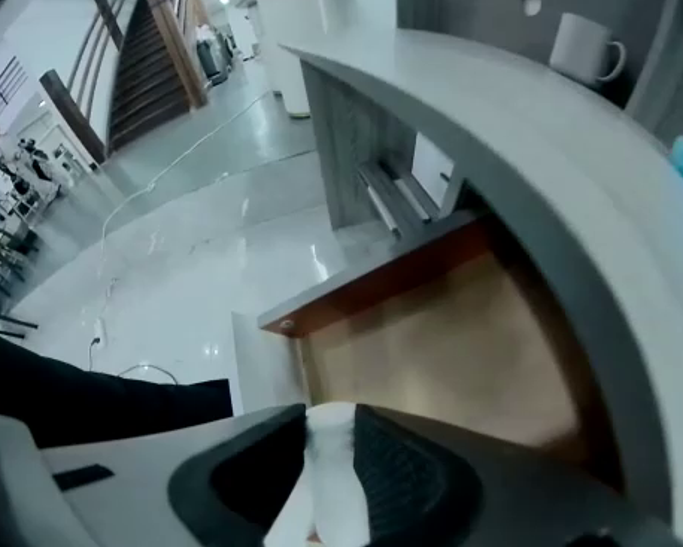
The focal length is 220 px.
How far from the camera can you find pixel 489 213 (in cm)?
12.4

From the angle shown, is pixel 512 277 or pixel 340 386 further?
pixel 340 386

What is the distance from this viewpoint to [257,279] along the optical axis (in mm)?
957

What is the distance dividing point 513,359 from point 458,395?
0.160 feet

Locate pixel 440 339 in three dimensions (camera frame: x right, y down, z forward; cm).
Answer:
(8.0, 5.1, 16.7)

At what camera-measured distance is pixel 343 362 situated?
203mm

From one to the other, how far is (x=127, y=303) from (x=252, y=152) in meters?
1.10

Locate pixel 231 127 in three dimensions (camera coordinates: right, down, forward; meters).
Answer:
(-0.708, -0.980, 1.272)

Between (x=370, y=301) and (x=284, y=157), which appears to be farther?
(x=284, y=157)

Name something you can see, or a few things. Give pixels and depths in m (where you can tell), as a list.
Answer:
- desk drawer [446, 348]: 0.162 m
- white mug [583, 46]

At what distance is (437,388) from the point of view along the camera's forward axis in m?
0.16

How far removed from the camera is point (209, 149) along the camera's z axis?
3.655 ft

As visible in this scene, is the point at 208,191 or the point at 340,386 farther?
the point at 208,191

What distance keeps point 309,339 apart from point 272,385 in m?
0.07

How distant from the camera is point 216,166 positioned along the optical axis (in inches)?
38.33

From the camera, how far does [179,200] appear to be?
2.888ft

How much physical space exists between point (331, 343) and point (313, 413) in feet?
0.36

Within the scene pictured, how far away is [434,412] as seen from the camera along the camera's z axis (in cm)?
15.0
